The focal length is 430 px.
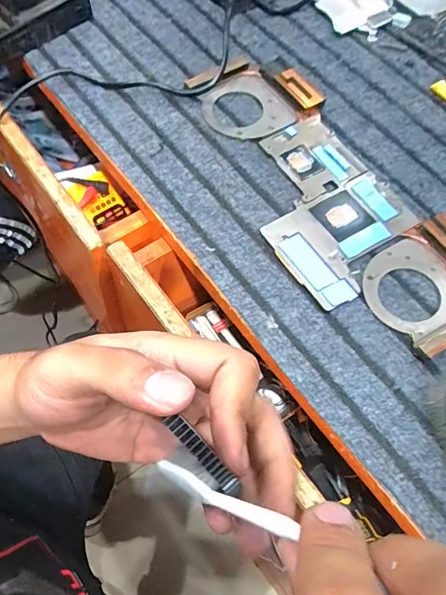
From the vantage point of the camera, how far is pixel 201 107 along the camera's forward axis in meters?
0.48

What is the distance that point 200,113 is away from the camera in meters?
0.48

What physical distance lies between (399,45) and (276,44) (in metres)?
0.13

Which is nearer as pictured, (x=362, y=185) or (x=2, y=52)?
(x=362, y=185)

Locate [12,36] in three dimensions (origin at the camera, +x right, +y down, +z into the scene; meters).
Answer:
(-0.230, -0.268, 0.494)

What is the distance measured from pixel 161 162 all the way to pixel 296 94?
0.508 ft

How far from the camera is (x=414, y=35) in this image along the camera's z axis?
558 mm

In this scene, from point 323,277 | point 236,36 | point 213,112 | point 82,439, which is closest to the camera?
point 82,439

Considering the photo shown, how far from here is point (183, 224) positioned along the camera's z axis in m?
0.40

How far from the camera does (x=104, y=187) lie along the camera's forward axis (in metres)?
0.53

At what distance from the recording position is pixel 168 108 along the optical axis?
0.48 m

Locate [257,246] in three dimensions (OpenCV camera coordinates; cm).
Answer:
(2.6, -3.8, 39.6)

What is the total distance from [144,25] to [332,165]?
11.17 inches

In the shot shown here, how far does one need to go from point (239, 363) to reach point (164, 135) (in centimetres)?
34.2

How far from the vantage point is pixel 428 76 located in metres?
0.52

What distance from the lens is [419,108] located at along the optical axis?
499 mm

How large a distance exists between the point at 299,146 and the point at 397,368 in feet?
0.75

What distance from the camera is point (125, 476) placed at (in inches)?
37.98

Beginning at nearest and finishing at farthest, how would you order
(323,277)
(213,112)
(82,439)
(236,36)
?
1. (82,439)
2. (323,277)
3. (213,112)
4. (236,36)

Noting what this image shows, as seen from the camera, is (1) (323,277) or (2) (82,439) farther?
(1) (323,277)

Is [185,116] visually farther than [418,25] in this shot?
No

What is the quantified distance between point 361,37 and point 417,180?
7.75 inches

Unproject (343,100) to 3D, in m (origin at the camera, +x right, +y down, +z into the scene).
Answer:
(0.112, -0.185, 0.499)
